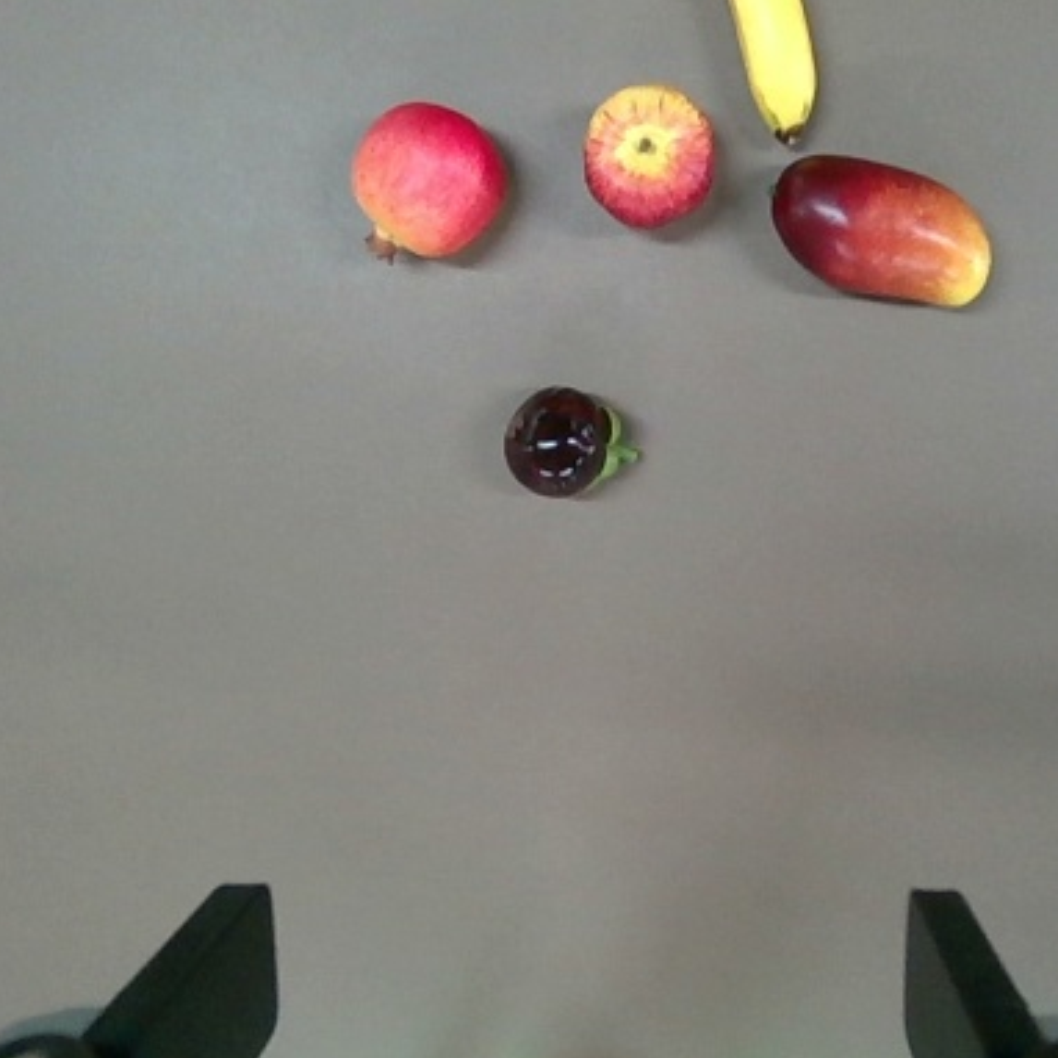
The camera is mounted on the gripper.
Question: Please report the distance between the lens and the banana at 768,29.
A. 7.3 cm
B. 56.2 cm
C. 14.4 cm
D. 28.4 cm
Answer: B

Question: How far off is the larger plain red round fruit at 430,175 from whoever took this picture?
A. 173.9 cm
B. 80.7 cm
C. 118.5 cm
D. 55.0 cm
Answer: D

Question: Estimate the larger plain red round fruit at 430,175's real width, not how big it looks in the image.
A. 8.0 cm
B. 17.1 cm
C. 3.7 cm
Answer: A

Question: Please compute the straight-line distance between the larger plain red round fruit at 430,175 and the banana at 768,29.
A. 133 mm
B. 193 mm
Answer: B

